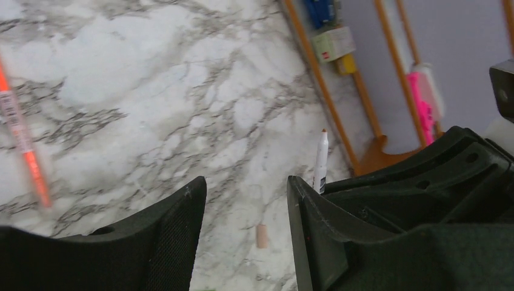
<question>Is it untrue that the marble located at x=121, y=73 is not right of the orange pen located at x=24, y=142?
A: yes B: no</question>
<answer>A</answer>
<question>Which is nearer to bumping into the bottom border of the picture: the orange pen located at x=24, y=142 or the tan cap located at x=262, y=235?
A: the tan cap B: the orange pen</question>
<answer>A</answer>
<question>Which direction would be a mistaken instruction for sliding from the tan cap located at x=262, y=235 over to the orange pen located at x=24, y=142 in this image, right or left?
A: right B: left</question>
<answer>A</answer>
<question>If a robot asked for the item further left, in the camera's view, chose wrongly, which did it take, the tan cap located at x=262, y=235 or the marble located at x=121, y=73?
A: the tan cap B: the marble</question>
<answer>A</answer>
